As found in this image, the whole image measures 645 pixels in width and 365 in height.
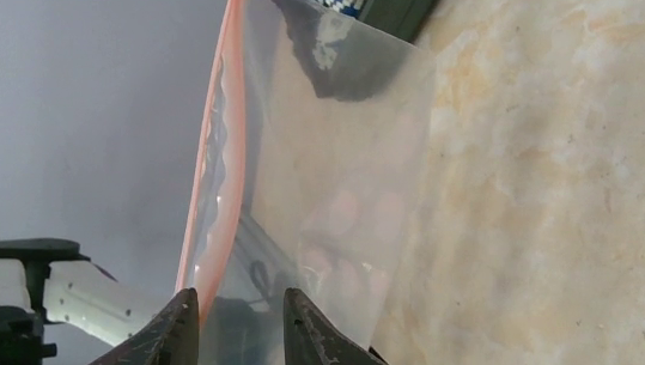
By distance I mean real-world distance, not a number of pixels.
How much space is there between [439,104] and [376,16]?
0.246 ft

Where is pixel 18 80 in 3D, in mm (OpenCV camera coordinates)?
(-369, -125, 595)

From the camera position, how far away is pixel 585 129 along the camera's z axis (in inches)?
10.76

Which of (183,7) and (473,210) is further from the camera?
(183,7)

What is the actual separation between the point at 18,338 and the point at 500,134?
1.081 ft

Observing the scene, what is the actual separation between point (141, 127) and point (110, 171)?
73 millimetres

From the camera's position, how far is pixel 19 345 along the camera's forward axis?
12.14 inches

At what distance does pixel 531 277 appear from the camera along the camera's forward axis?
11.48 inches

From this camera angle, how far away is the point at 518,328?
0.295m

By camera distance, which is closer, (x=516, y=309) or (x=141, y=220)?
(x=516, y=309)

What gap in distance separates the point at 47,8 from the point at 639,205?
61.8 cm

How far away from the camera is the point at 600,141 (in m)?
0.266

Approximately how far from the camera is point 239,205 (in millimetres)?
149

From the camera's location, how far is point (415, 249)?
0.382 metres

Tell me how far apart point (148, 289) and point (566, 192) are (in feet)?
2.004

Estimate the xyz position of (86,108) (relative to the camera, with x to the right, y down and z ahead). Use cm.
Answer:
(-30.1, -9.5, 63.6)

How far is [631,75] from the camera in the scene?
25.7cm

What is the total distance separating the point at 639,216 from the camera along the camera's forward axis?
0.245 meters

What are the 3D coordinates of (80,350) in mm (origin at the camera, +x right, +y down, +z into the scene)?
(-363, 251, 721)

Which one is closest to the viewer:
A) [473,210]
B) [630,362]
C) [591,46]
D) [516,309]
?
[630,362]

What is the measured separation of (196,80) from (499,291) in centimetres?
50.5

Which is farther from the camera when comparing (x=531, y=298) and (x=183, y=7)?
(x=183, y=7)

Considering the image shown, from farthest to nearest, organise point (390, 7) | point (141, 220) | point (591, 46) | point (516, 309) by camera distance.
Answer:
1. point (141, 220)
2. point (390, 7)
3. point (516, 309)
4. point (591, 46)
